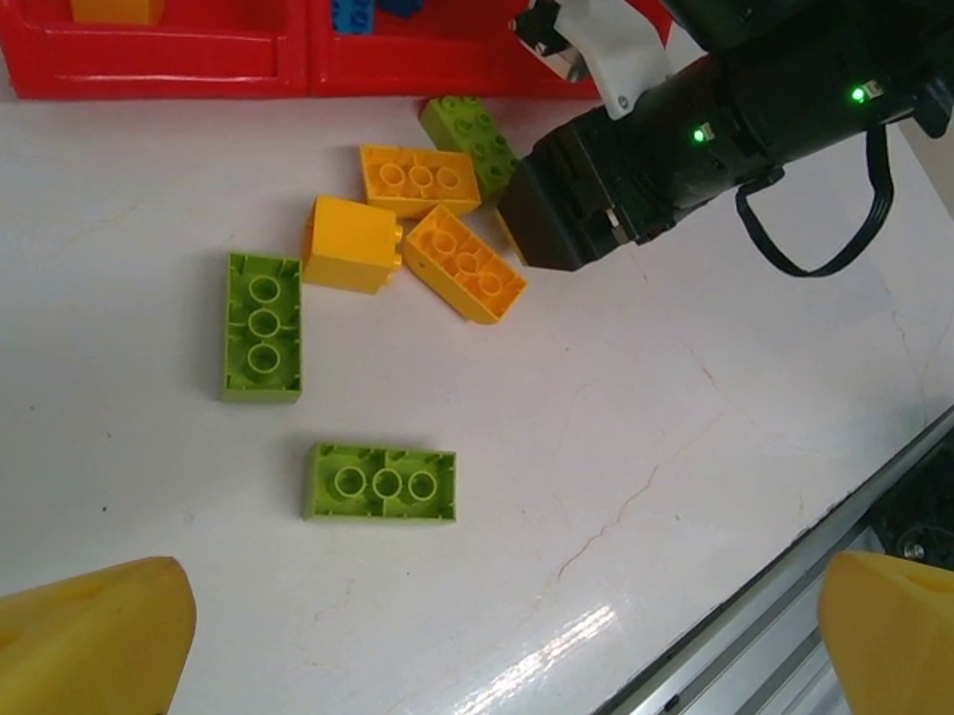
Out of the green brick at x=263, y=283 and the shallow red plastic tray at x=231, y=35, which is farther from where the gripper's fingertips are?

shallow red plastic tray

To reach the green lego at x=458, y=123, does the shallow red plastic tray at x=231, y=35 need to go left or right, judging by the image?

right

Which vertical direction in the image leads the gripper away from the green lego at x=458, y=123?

down

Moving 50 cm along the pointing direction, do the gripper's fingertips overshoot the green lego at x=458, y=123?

Yes.

